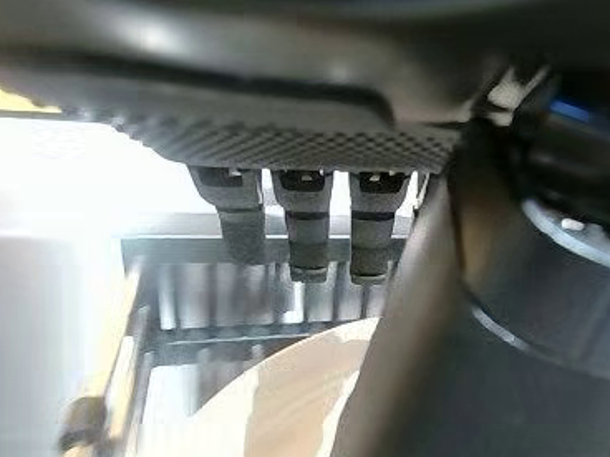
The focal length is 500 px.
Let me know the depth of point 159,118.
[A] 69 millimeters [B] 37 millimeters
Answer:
A
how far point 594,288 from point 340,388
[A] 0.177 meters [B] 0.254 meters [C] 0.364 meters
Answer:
A
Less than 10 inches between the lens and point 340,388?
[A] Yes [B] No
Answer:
A
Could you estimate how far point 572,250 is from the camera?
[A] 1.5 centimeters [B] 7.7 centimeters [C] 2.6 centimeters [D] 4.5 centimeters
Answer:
D
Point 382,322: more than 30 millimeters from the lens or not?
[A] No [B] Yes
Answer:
B
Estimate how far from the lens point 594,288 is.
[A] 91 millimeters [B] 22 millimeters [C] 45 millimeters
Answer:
C
